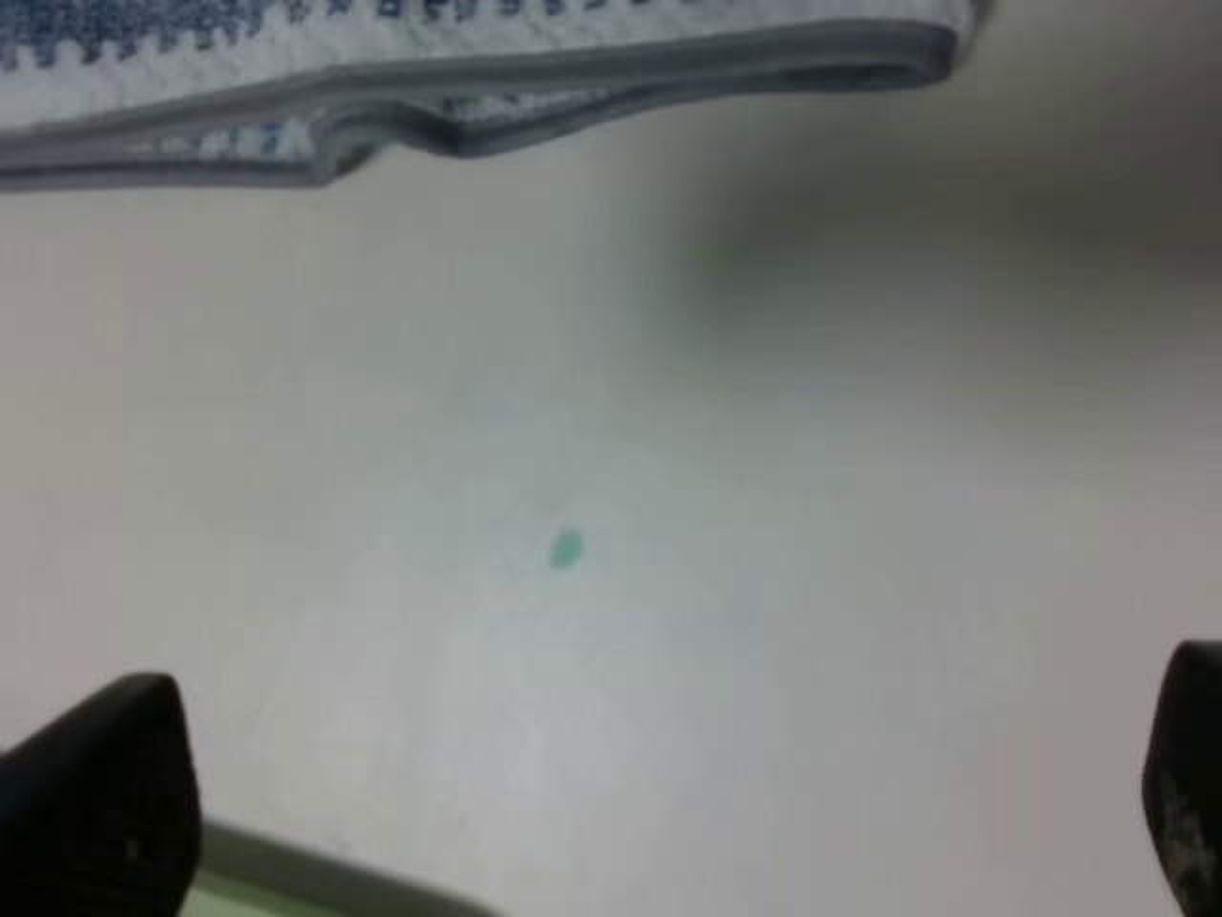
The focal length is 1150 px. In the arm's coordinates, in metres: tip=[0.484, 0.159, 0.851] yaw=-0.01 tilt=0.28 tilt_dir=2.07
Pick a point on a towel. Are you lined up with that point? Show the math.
Towel: pixel (121, 90)
Going straight down, the gripper lands at: (715, 522)
Gap right in the image ≈ -0.103 m
Gap up in the image ≈ 0.082 m
Image right, in the arm's axes = (cos(yaw), sin(yaw)) = (cos(-0.01), sin(-0.01)) = (1.000, -0.010)
Image up, in the arm's axes = (-sin(yaw), cos(yaw)) = (0.010, 1.000)
Move = gap right × image right + gap up × image up = -0.103 × (1.000, -0.010) + 0.082 × (0.010, 1.000) = (-0.102, 0.083) m
New position = tip + move = (0.484, 0.159) + (-0.102, 0.083) = (0.382, 0.242) m
Distance to move = √((-0.102)² + 0.083²) = 0.132 m
Lined up (within 0.02 m)? 0.132 ≥ 0.02, so no
